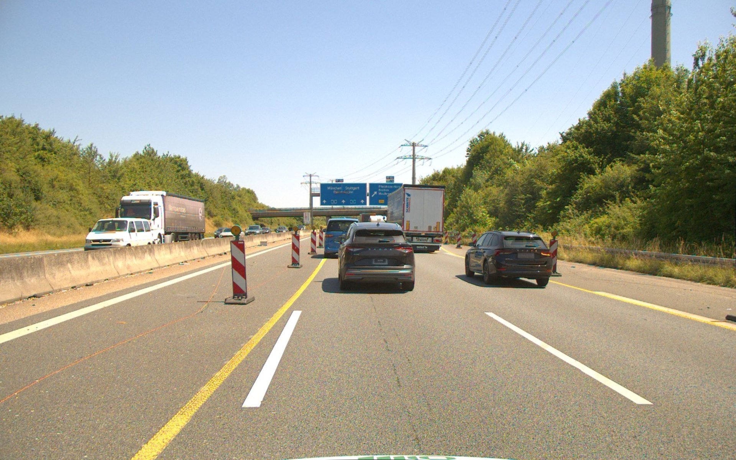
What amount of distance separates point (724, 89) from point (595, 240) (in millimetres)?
11243

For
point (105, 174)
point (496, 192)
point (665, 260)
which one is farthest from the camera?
point (105, 174)

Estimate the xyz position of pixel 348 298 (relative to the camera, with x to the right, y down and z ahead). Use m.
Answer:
(-0.56, 1.48, 13.34)

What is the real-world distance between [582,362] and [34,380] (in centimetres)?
583

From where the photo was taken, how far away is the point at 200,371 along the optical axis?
6.54 m

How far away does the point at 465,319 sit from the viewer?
34.3 ft

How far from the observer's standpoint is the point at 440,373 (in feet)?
21.5

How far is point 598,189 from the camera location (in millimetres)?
39533

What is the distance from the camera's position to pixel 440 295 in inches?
557

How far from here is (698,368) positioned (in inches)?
277

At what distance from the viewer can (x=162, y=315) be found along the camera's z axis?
34.4 feet

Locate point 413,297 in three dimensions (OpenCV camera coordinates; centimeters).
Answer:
(87, 149, 1364)

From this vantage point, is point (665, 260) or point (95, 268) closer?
point (95, 268)

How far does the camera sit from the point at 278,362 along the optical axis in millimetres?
6912

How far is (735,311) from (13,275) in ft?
46.7

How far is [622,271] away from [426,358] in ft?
62.8

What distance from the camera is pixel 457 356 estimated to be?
291 inches

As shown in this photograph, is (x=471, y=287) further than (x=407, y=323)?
Yes

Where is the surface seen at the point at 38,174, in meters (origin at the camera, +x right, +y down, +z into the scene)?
(-34.35, -4.99, 63.33)

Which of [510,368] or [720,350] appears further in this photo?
[720,350]

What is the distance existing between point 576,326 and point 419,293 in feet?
17.2

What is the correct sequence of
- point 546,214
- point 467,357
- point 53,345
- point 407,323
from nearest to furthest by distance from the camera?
point 467,357, point 53,345, point 407,323, point 546,214

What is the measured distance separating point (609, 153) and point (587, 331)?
1535 inches
